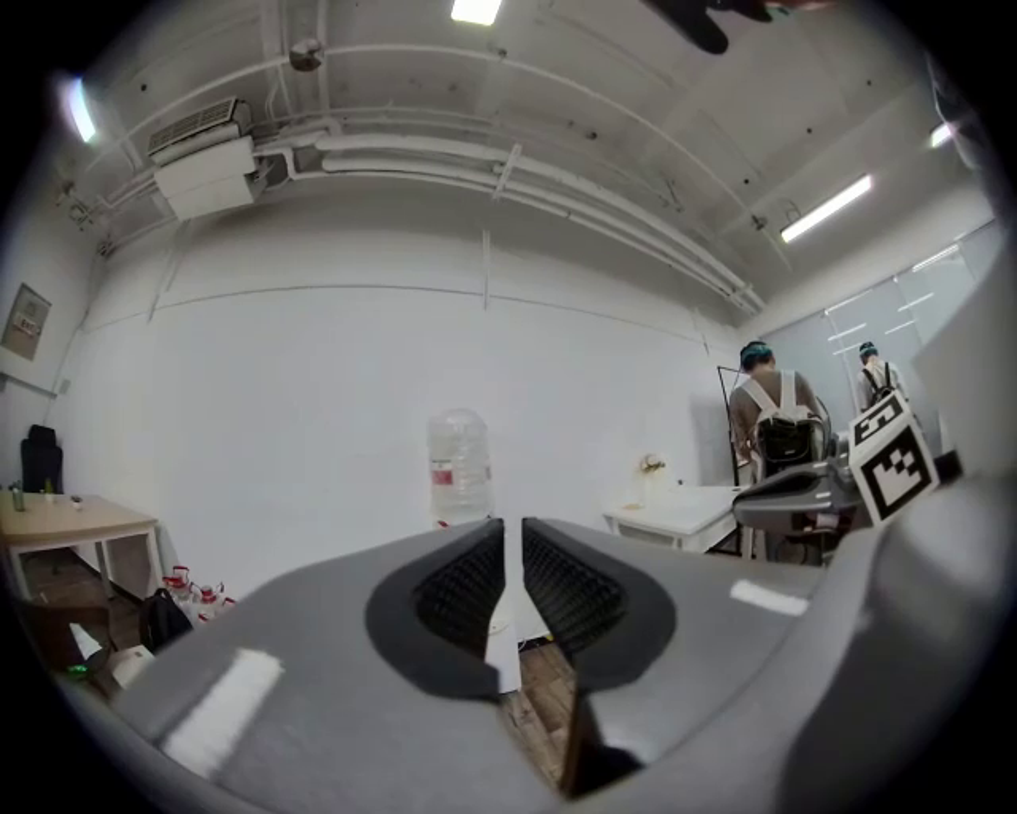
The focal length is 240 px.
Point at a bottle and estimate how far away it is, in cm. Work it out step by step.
Location: (456, 433)
Endpoints: (431, 469), (489, 465)
Size in pixels = sqrt((489 - 431)**2 + (469 - 465)**2) = 58 px
Real size ~ 24.0 cm
Distance from the camera = focal length * real size / size in pixels = 240 * 24.0 / 58 = 99.3 cm
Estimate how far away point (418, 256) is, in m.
1.327
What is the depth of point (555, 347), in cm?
148.2
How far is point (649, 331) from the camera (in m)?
1.861
